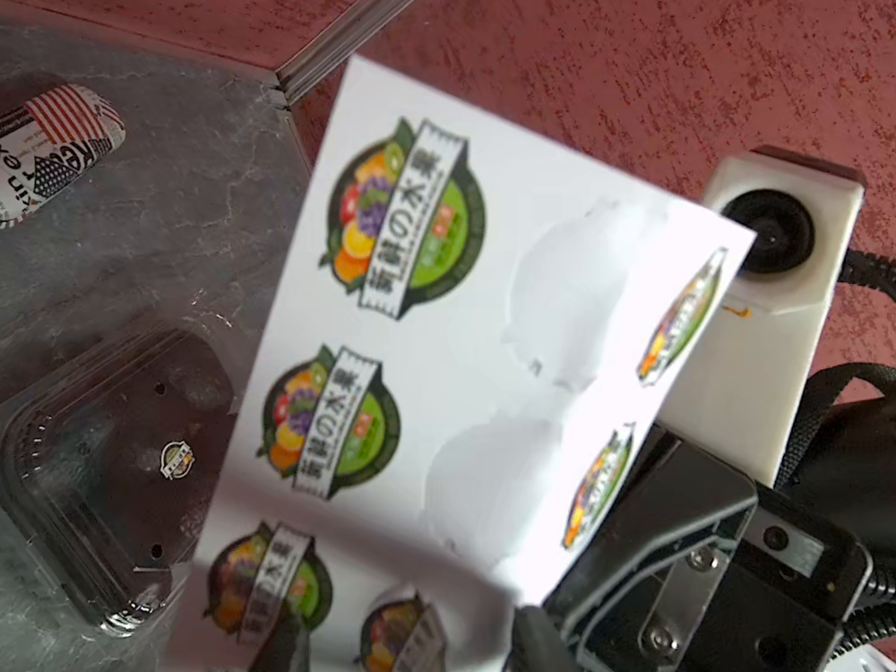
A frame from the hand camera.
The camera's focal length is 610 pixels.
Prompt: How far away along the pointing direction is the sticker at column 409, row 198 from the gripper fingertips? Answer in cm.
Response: About 1.1 centimeters.

